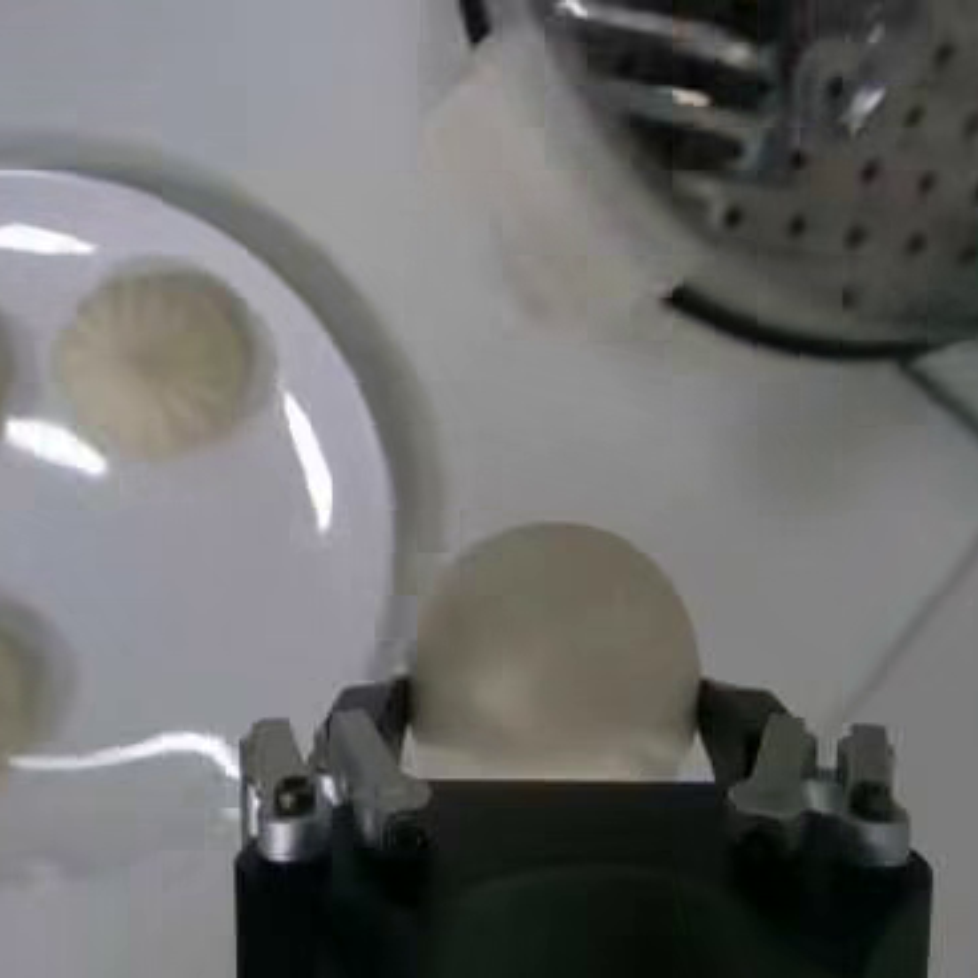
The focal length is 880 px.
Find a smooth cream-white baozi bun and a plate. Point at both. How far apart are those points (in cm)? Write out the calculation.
Smooth cream-white baozi bun: pixel (158, 344), depth: about 38.0 cm
Plate: pixel (192, 572), depth: about 42.0 cm
Gap across the image: about 10.2 cm
Depth gap = 42.0 - 38.0 = 4.0 cm
Total distance = sqrt(gap across the image^2 + depth gap^2) = sqrt(10.2^2 + 4.0^2) = 11.0 cm
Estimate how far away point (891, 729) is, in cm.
49.7
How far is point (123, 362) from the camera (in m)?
0.375
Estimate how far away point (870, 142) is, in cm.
31.8
